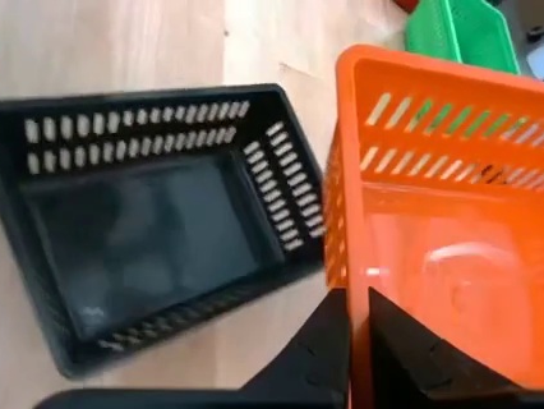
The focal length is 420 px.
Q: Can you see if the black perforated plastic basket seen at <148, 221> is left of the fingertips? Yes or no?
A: Yes
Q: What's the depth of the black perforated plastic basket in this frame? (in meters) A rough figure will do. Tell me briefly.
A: Close to 0.23m.
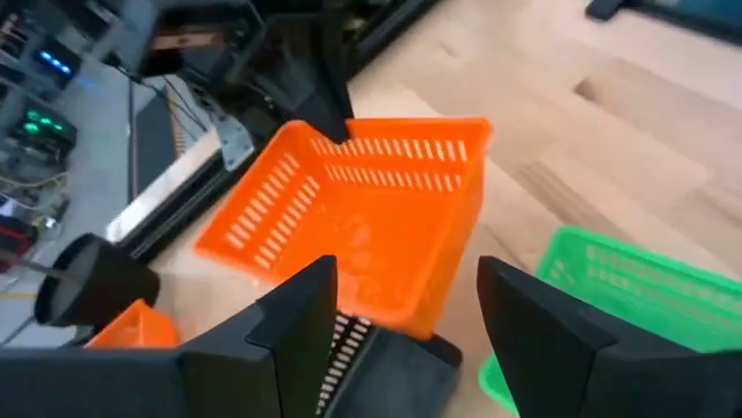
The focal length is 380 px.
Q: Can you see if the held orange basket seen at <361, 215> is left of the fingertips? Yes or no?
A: Yes
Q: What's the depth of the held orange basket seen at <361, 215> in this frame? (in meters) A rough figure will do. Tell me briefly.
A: Close to 0.27m.
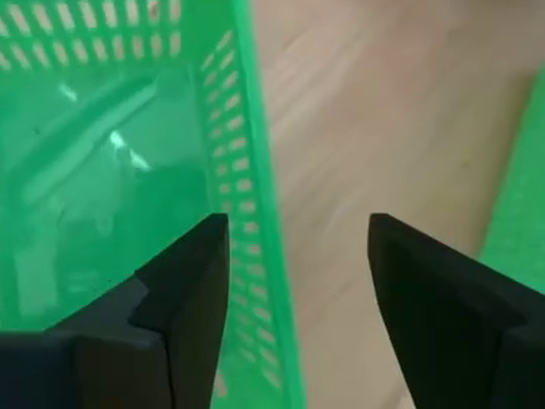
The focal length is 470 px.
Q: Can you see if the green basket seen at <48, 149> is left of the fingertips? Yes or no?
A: Yes
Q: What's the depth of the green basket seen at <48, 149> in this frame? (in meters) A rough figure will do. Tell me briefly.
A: Close to 0.19m.
